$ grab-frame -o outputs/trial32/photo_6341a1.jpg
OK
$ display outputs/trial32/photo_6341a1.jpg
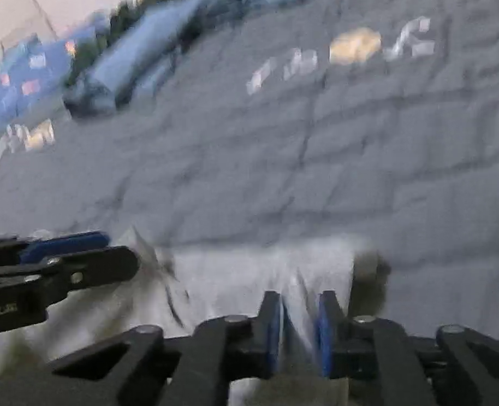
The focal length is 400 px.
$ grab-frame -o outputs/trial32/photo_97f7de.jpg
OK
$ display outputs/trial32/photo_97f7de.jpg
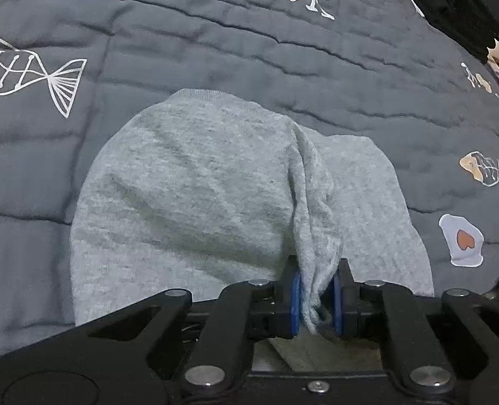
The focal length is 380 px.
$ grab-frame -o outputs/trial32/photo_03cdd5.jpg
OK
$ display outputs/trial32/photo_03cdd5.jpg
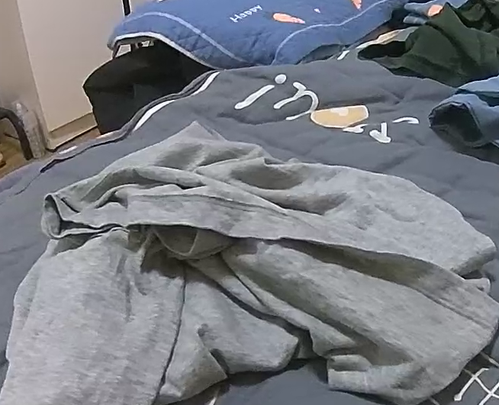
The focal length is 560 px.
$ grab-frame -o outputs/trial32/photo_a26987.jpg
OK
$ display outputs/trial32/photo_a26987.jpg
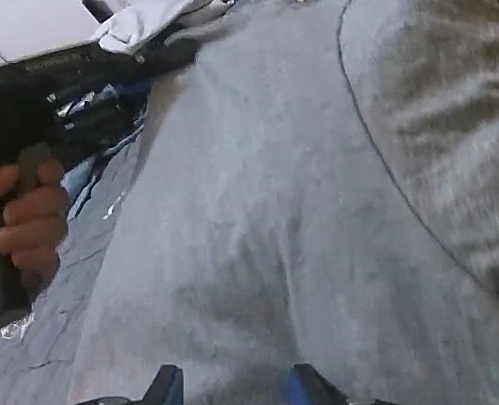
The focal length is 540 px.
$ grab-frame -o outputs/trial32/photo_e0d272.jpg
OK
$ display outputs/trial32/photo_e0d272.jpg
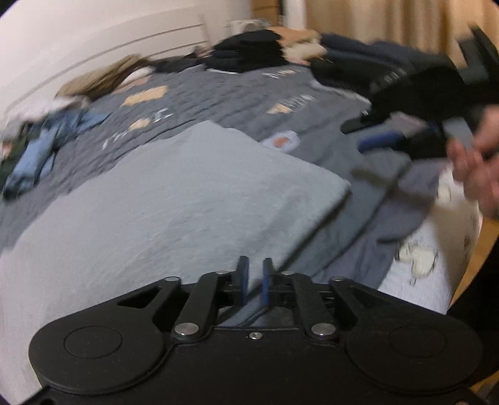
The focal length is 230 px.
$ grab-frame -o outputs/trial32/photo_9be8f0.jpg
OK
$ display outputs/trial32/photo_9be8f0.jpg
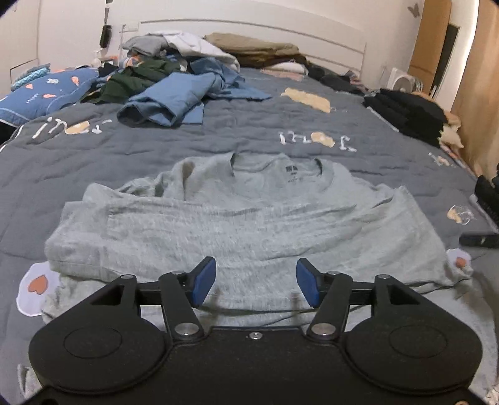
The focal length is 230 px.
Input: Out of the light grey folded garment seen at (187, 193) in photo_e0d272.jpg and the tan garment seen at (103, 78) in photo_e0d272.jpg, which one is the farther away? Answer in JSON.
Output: {"estimate": "tan garment"}
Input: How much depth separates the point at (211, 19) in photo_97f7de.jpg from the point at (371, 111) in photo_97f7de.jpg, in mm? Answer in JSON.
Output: {"estimate_mm": 58}
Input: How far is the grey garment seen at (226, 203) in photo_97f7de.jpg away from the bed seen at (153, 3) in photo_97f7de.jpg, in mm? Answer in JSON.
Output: {"estimate_mm": 246}
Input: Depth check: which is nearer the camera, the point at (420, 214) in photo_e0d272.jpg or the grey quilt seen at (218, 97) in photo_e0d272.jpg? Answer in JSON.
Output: {"estimate": "point at (420, 214) in photo_e0d272.jpg"}
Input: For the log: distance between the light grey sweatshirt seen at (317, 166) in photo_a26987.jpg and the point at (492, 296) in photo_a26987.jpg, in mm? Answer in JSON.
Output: {"estimate_mm": 64}
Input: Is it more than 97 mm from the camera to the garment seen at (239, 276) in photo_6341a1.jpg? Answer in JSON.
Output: {"estimate": true}
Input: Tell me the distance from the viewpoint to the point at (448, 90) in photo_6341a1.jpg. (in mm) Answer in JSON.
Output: {"estimate_mm": 287}
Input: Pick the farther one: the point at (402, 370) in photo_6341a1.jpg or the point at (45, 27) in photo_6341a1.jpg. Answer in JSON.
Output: {"estimate": "point at (45, 27) in photo_6341a1.jpg"}
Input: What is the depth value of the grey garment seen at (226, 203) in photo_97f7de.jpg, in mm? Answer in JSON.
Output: {"estimate_mm": 153}
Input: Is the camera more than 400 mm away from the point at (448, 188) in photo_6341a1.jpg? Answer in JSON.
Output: {"estimate": false}
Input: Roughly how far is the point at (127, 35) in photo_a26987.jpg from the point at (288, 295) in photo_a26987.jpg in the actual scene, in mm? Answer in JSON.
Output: {"estimate_mm": 1356}
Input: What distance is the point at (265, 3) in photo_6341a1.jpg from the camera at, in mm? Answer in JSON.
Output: {"estimate_mm": 636}
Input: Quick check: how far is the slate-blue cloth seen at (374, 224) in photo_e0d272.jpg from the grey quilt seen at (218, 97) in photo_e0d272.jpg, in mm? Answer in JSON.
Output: {"estimate_mm": 474}
